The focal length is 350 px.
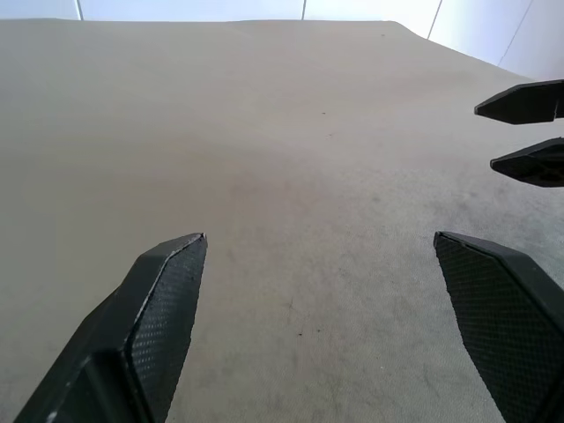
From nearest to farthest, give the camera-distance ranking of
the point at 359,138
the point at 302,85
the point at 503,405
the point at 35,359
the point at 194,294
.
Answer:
the point at 503,405
the point at 194,294
the point at 35,359
the point at 359,138
the point at 302,85

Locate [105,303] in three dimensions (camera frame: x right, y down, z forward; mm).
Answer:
(-35, 17, 67)

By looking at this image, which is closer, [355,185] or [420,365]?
[420,365]

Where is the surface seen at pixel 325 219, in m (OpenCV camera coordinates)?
(0.028, 0.003, 0.223)

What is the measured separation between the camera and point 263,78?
16.01 inches

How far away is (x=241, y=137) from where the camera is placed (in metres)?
0.292

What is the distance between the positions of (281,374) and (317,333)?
0.026m

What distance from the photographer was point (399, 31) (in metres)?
0.722

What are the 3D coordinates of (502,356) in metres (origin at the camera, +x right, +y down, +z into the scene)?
(0.046, 0.030, 0.072)

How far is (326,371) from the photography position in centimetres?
14.8

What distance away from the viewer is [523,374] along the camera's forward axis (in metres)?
0.066

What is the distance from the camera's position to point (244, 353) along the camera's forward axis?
0.150m

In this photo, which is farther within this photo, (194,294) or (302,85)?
(302,85)

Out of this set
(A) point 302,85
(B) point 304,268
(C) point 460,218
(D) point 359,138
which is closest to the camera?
(B) point 304,268

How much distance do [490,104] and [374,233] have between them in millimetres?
120

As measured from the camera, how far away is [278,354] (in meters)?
0.151

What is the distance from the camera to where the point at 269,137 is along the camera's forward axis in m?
0.298

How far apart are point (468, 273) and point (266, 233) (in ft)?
0.437

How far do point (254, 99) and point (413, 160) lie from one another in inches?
6.69

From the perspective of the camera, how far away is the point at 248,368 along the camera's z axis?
14.5 cm

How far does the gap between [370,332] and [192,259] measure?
10.8cm

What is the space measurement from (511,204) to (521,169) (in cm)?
6.1

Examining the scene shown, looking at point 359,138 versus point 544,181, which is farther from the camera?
point 359,138
